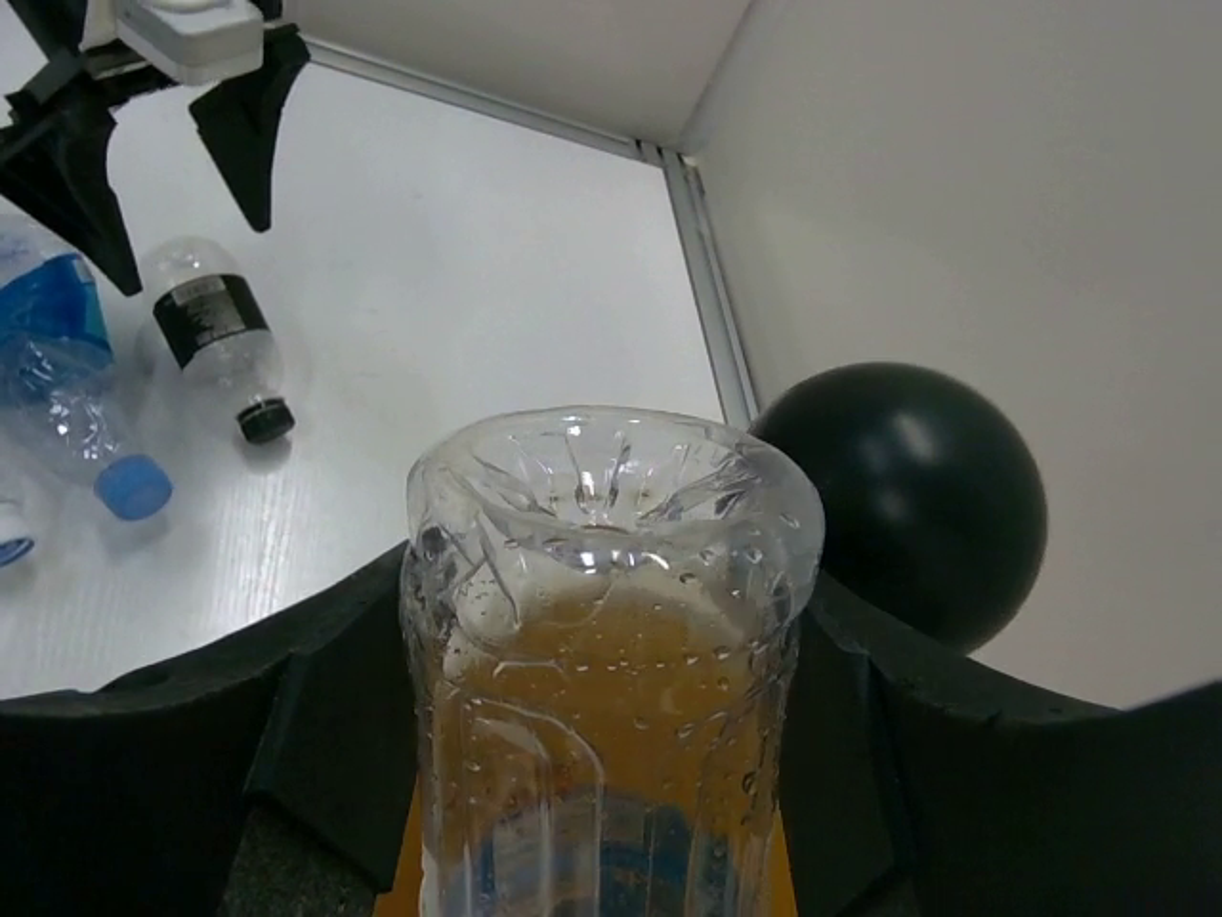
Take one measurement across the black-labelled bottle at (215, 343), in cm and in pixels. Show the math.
True size ≈ 5.9 cm
Opposite edges: (176, 361), (266, 321)
Size in the image = √((266 - 176)² + (361 - 321)²) = 98 px
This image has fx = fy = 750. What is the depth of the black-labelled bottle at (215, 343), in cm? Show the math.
Distance from the camera = focal length × true size / size in the image = 750 × 5.9 / 98 = 45.2 cm
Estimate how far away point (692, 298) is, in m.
0.779
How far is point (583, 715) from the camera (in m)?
0.103
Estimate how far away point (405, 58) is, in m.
0.821
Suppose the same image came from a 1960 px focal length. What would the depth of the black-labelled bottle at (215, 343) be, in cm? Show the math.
Distance from the camera = focal length × true size / size in the image = 1960 × 5.9 / 98 = 118.0 cm
